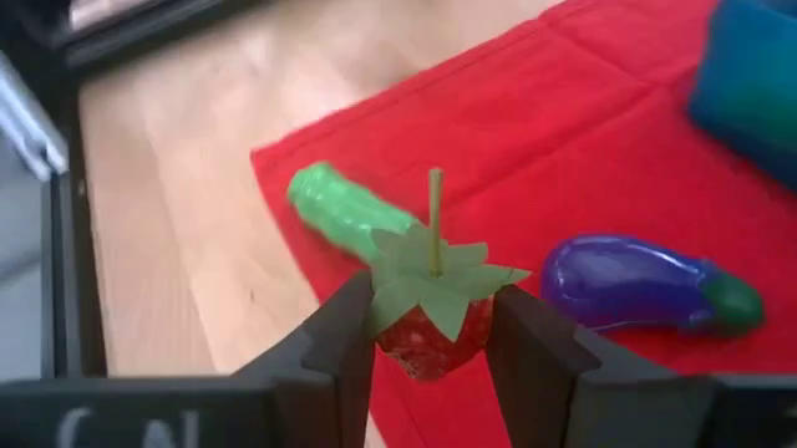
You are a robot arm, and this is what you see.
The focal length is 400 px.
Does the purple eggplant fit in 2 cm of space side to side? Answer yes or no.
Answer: No.
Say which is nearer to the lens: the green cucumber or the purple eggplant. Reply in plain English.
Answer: The purple eggplant is nearer.
